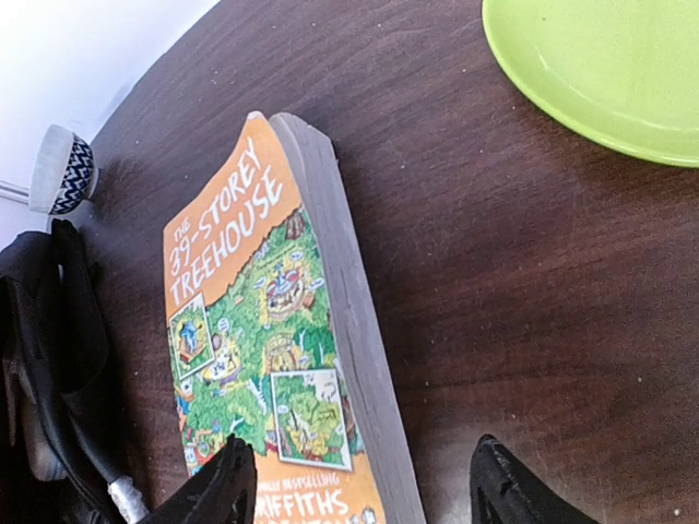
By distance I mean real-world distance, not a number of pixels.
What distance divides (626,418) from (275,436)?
135 millimetres

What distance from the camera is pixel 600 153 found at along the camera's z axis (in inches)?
4.56

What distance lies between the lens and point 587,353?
108 millimetres

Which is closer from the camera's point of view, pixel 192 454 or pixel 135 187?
pixel 192 454

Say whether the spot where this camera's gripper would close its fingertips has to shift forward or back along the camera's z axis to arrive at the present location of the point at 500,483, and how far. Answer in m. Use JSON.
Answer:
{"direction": "back", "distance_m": 0.023}

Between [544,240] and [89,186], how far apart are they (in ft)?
1.669

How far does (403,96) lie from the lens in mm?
169

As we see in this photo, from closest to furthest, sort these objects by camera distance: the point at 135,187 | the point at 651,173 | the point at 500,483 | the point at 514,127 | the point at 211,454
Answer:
the point at 500,483
the point at 651,173
the point at 514,127
the point at 211,454
the point at 135,187

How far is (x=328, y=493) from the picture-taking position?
0.397ft

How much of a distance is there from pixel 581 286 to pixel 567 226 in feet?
0.074

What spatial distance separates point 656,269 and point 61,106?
71.9 cm

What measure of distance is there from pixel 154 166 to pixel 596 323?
35.4 centimetres

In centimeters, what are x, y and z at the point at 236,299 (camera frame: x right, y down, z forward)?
(-5.5, 1.9, 16.7)

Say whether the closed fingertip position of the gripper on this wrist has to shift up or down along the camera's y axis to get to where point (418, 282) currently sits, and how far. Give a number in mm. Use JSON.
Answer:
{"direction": "up", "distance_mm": 46}

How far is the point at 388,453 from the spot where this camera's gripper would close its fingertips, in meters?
0.038

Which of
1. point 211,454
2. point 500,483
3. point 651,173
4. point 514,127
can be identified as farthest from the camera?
point 211,454

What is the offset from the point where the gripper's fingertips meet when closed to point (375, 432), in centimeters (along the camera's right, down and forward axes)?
(0.6, 0.7, 3.1)

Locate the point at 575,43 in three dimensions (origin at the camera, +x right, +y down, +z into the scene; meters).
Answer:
(0.096, -0.094, 0.122)

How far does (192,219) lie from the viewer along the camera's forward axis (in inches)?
7.98

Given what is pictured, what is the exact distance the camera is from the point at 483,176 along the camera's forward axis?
0.141 meters

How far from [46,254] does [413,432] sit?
0.477 meters

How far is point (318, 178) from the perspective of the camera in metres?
0.159

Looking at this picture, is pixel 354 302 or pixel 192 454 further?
pixel 192 454

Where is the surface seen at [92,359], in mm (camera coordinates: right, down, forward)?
(-245, 93, 277)

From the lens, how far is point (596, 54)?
117 mm

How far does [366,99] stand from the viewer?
0.182 m

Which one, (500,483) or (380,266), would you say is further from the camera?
(380,266)
